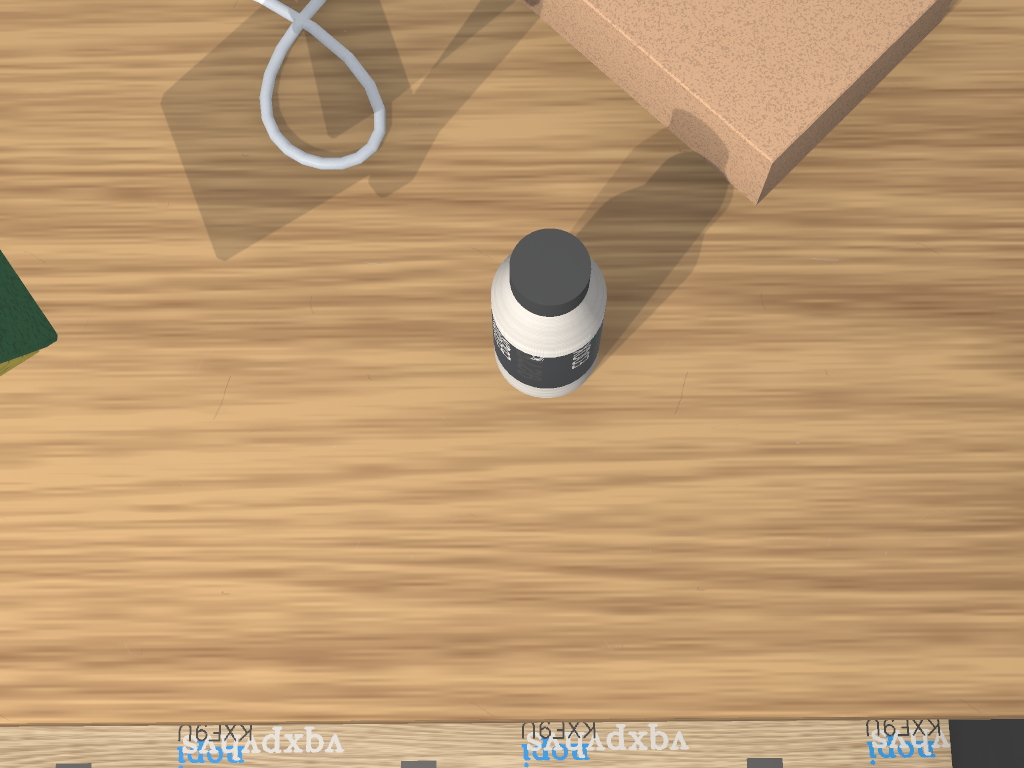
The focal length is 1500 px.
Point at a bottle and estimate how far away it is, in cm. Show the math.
Position in the image: (547, 314)
Opposite edges: (492, 313), (604, 313)
Size in the image = 604 - 492 = 112 px
True size ≈ 4.3 cm
Distance from the camera = focal length · true size / size in the image = 1500 · 4.3 / 112 = 57.6 cm
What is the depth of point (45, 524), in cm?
62.4
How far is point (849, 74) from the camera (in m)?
0.625
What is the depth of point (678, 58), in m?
0.628
